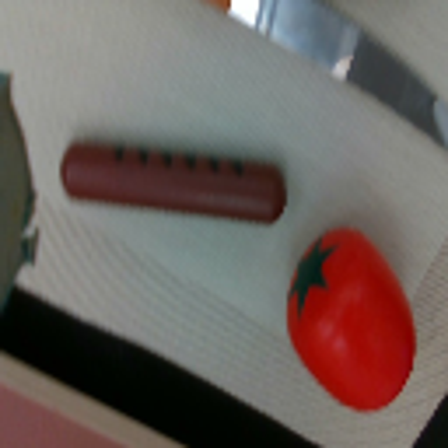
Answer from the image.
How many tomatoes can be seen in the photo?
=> There is one tomato.
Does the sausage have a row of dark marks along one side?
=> Yes, it does.
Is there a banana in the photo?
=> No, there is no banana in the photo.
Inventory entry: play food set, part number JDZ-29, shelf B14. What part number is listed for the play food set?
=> The part number listed is JDZ-29.
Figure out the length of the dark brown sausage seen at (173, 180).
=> 10.1 cm
